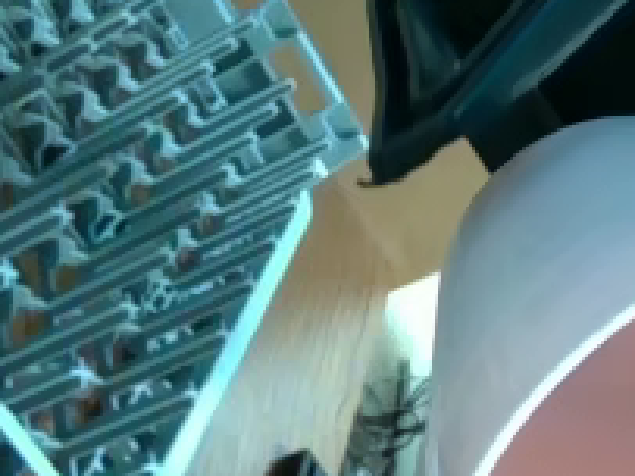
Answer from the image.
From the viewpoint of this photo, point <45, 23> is 65 centimetres away.
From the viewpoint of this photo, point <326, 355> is 85 centimetres away.
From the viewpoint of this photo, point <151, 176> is 66 centimetres away.
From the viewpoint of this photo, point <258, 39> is 80 centimetres away.
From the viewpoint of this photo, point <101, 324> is 51 centimetres away.
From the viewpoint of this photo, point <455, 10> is 17 centimetres away.
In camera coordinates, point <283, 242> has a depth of 68 centimetres.
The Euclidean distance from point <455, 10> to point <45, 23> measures 52 centimetres.
